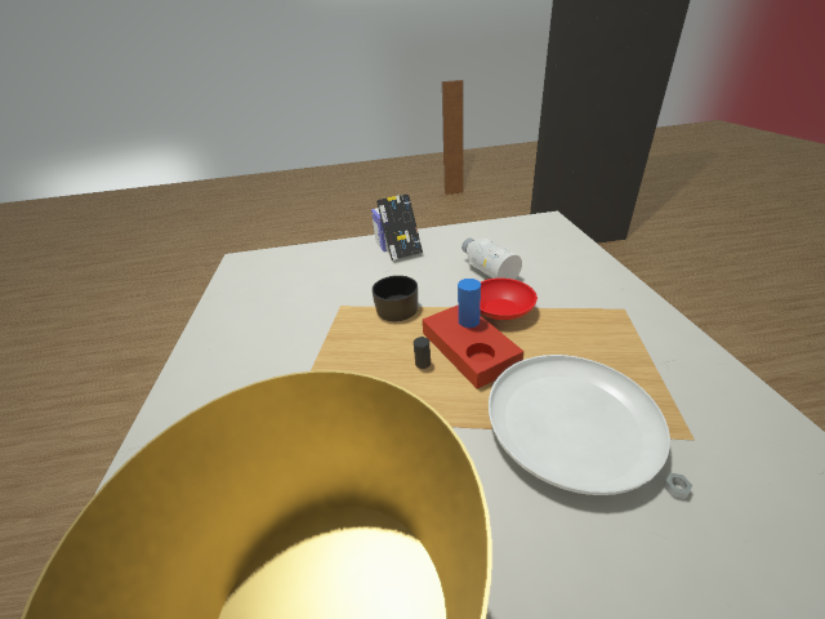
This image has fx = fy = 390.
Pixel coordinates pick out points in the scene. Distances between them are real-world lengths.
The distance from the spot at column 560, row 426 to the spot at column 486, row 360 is 5 inches.
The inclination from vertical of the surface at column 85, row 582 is 9°.
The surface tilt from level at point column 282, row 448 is 81°.
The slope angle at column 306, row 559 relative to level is 0°.
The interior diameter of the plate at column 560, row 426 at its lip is 7 inches.
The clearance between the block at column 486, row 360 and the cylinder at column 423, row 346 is 1 inch.
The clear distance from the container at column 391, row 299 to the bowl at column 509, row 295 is 3 inches.
